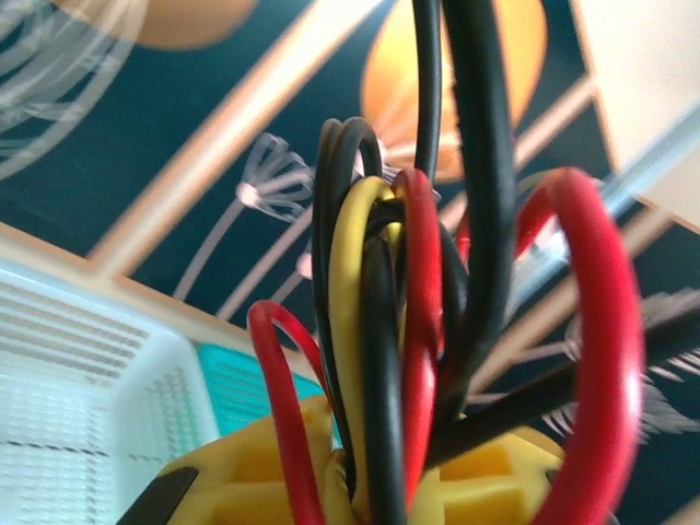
Q: how far away is the surface at (356, 60) from the camera in this shot
Tell me briefly.
A: Looks like 18.2in.
Q: how far away is the surface at (63, 196) from the camera in this shot
Tell me briefly.
A: Looks like 16.4in.
Q: how far away is the surface at (611, 152) from the camera in this shot
Tell me briefly.
A: Looks like 29.3in.
Q: how far away is the surface at (370, 88) from the camera in this shot
Tell me briefly.
A: Looks like 19.2in.
Q: how far away is the surface at (225, 397) from the camera in this shot
Tell me briefly.
A: Looks like 23.1in.
Q: how far away is the surface at (166, 80) from the camera in this shot
Tell me briefly.
A: Looks like 15.6in.
Q: From where this photo was taken, how far away is the surface at (226, 360)? Tell me briefly.
A: Somewhere near 21.9in.
Q: need distance the surface at (226, 360) to the surface at (370, 88)
Tell me briefly.
A: Somewhere around 14.8in.
